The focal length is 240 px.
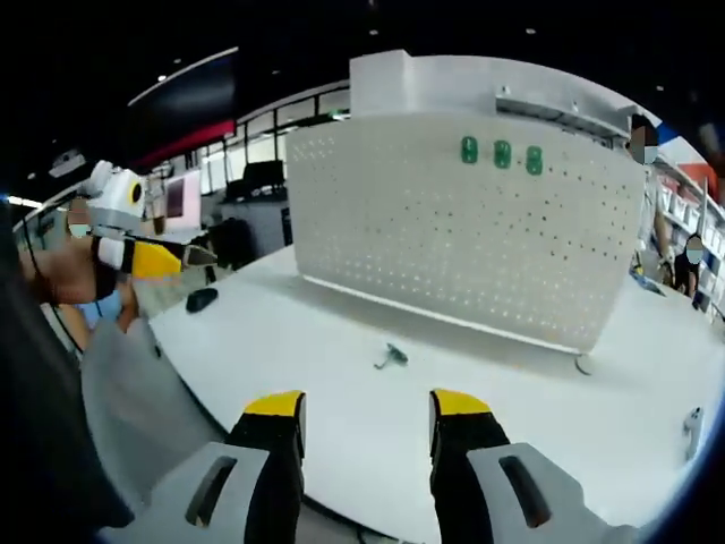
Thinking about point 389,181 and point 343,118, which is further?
point 343,118

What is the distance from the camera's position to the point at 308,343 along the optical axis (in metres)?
0.40

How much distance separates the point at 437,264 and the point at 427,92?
281.8 cm

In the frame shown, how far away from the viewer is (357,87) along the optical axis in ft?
7.29

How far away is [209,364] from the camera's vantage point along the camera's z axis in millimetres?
336

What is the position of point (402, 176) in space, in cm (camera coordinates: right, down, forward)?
(6.1, -17.7, 37.7)

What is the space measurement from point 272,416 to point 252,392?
27.8cm

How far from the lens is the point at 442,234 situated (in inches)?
15.20

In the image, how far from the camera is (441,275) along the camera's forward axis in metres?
0.42

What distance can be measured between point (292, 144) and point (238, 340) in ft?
1.41

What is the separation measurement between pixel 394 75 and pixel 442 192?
107.45 inches

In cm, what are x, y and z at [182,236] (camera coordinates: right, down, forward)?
(-67.3, -16.4, 68.2)

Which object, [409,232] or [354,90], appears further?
[354,90]

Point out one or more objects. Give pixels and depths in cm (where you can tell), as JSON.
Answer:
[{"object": "white table", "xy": [590, 441]}, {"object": "hook assembly", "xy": [391, 356], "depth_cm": 37.2}, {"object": "dark computer mouse", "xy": [201, 299], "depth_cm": 48.4}, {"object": "white pegboard", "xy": [477, 239], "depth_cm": 35.8}]

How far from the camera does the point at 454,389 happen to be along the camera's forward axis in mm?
304

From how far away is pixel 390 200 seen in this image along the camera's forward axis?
408 mm

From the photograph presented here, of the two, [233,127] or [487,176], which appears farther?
[233,127]

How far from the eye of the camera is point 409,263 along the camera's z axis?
0.44 meters
